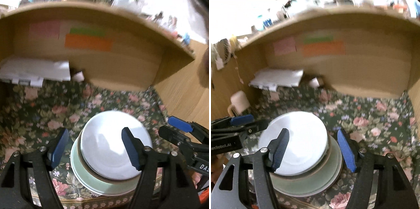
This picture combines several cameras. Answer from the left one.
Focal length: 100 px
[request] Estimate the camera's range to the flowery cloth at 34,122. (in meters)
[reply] Estimated at 0.252m.
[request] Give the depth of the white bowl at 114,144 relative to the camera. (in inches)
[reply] Its depth is about 8.5in.
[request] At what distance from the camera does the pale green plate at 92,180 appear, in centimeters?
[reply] 15.7cm, roughly.
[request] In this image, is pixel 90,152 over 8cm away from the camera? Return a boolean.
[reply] true
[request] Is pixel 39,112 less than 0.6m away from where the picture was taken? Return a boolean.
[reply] true
